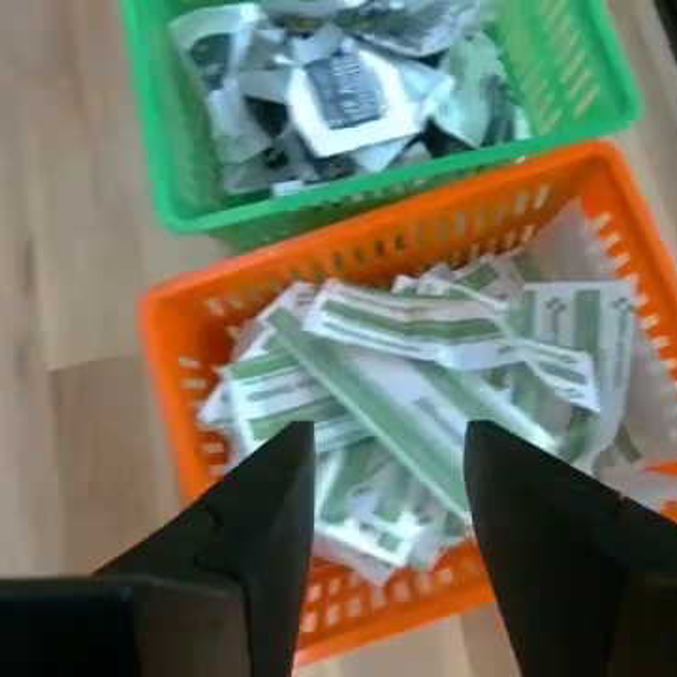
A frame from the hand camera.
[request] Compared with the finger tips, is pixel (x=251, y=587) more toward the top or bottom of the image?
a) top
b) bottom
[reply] b
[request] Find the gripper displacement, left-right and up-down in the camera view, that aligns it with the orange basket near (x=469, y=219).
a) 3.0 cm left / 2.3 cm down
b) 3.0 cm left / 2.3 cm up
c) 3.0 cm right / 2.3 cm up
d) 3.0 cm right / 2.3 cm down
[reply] c
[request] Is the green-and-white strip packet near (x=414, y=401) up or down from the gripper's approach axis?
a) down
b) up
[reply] a
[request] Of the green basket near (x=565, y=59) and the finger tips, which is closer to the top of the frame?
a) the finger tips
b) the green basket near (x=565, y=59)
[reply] b
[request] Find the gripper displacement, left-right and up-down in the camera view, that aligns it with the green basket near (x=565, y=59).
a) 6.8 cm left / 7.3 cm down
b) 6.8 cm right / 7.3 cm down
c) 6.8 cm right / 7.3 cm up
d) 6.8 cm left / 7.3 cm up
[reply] c
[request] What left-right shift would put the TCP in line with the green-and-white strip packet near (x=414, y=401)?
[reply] 1.0 cm right
